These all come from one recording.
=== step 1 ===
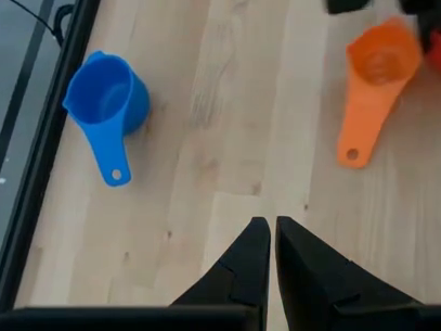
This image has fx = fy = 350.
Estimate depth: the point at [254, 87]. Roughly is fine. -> 38 centimeters
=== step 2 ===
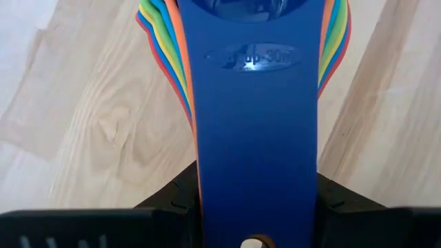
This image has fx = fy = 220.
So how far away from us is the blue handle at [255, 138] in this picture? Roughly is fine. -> 6 centimeters
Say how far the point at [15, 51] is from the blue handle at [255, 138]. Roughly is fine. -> 22 centimeters
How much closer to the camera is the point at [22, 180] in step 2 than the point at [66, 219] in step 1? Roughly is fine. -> 23 centimeters
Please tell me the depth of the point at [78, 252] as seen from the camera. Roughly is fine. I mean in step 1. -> 39 centimeters
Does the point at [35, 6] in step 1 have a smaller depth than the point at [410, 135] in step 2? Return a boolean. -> false
